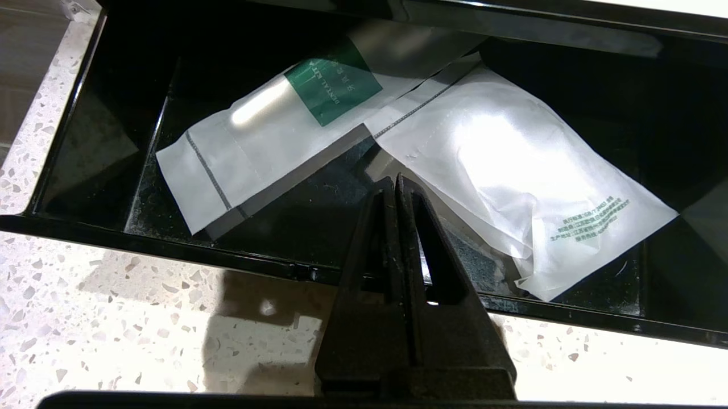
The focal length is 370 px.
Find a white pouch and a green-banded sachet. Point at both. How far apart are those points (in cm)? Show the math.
White pouch: pixel (511, 165), depth ≈ 12.2 cm
Green-banded sachet: pixel (333, 85), depth ≈ 13.8 cm
Difference in the image plane ≈ 6.8 cm
Depth difference = 13.8 - 12.2 = 1.6 cm
Distance = √(difference in the image plane² + depth difference²) = √(6.8² + 1.6²) = 7.0 cm
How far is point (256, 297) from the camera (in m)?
0.142
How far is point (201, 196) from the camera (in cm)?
13.3
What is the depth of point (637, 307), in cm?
13.3
